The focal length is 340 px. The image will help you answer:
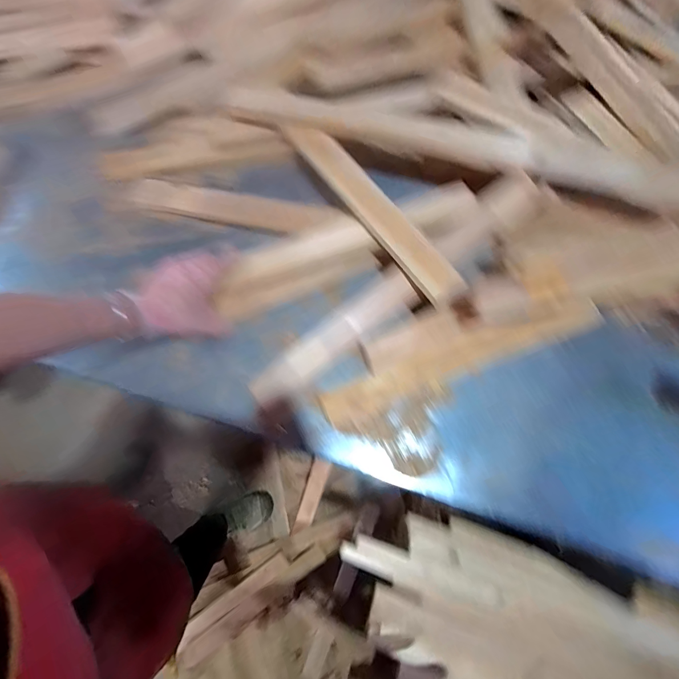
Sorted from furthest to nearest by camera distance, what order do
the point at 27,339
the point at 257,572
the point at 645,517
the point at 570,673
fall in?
the point at 257,572 → the point at 570,673 → the point at 645,517 → the point at 27,339

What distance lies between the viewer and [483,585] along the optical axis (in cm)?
55.5

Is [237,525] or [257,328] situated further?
[237,525]

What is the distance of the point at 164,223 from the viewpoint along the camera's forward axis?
614mm

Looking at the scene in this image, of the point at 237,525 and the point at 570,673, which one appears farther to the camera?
the point at 237,525

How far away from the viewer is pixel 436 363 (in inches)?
19.70

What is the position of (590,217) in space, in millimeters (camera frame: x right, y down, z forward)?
(382, -187, 520)

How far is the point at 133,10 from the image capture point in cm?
69.4

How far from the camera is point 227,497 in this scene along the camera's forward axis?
3.834ft

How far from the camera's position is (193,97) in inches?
26.50

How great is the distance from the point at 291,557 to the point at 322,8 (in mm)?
1422

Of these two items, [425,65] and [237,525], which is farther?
[237,525]

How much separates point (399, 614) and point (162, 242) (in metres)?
0.760

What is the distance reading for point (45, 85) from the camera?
71.7 centimetres

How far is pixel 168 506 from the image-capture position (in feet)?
3.923

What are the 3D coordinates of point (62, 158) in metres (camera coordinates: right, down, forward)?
(-0.536, -0.350, 0.661)

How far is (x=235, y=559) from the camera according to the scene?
1.097 meters

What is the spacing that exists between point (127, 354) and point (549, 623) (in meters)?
0.777

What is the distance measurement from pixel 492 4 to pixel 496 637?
1127mm

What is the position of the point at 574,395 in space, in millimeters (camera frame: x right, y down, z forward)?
(353, 84, 513)

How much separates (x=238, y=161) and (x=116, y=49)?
15.86 inches

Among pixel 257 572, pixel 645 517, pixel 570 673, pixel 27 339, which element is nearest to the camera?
pixel 27 339

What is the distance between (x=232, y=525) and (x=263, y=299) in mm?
925
